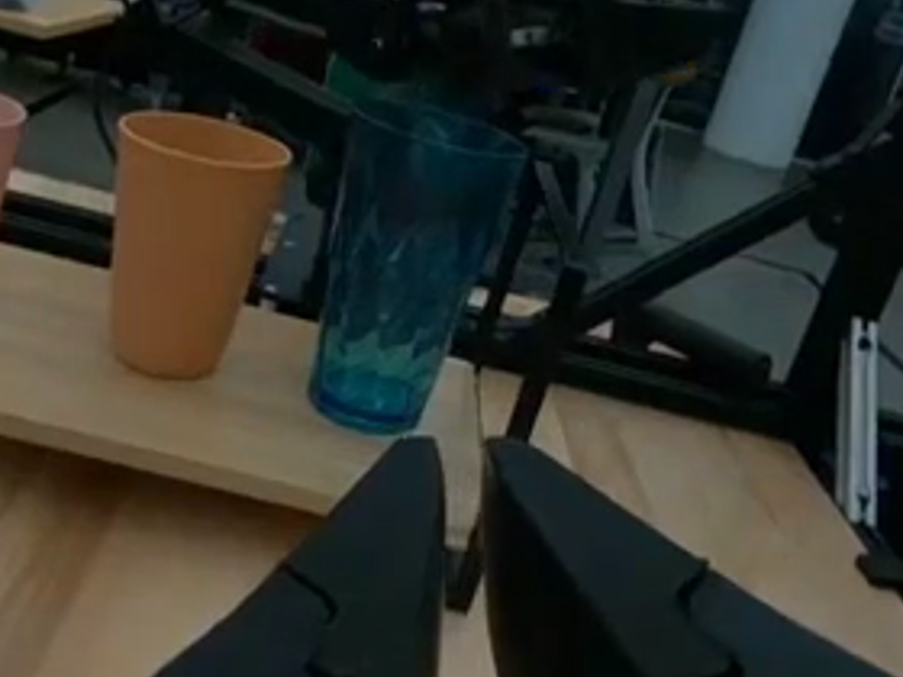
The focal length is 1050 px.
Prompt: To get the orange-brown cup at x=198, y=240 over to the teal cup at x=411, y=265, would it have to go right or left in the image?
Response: right

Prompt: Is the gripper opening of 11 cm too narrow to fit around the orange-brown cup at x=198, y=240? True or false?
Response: false

